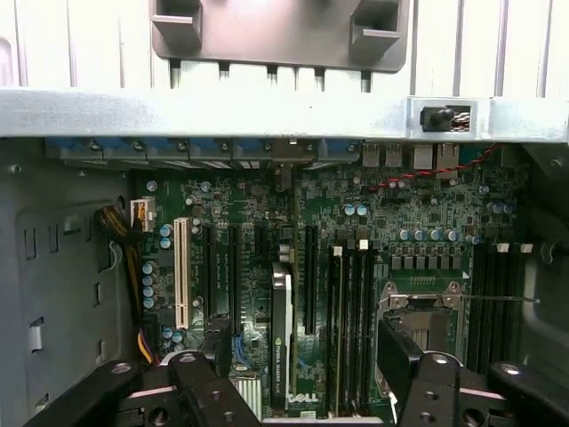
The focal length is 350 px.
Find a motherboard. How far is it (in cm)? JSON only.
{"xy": [308, 253], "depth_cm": 28.3}
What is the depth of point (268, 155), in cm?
17.1
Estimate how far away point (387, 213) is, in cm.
29.0
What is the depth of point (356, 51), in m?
0.292
